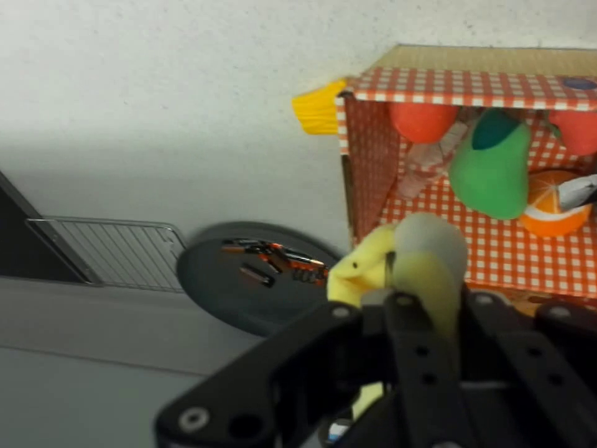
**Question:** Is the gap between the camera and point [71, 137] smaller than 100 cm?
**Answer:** yes

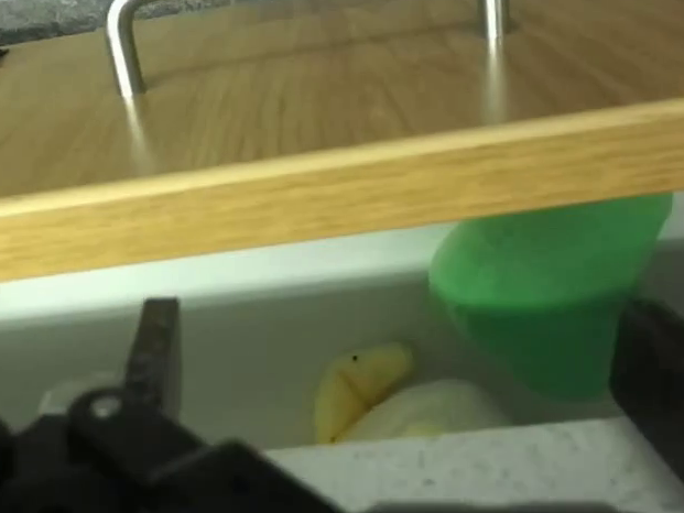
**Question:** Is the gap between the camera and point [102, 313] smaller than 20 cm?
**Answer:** no

